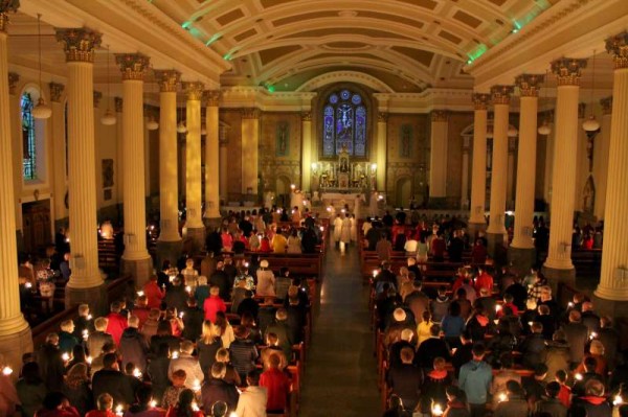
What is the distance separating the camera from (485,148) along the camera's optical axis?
88.5 ft

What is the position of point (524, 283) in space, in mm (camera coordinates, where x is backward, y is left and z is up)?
(-15672, -5346, -1910)

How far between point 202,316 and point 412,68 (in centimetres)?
2634

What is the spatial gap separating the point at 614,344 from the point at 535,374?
3042 mm

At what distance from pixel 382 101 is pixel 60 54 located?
2254cm

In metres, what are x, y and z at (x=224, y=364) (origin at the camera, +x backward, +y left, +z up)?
(-8.36, 1.21, -2.11)

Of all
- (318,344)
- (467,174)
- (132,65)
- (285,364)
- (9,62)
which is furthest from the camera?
(467,174)

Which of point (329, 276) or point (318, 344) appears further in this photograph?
point (329, 276)

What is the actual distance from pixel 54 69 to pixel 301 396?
18466 mm

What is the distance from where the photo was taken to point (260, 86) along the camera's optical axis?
124 ft

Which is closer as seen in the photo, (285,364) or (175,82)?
(285,364)

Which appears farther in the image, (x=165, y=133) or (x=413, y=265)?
(x=165, y=133)

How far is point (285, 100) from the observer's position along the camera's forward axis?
40531mm

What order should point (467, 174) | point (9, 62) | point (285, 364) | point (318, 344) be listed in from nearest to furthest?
point (285, 364)
point (318, 344)
point (9, 62)
point (467, 174)

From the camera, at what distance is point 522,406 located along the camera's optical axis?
26.1 feet

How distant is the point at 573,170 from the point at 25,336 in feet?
47.1

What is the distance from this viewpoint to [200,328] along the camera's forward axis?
11.8 meters

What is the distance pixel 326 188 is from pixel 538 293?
85.8 feet

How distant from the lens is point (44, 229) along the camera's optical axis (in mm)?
24000

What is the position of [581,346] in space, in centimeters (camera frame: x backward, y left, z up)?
(-1073, -464, -240)

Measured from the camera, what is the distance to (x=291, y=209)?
35.7m

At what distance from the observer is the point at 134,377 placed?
858 cm

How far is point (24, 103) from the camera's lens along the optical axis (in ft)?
75.4
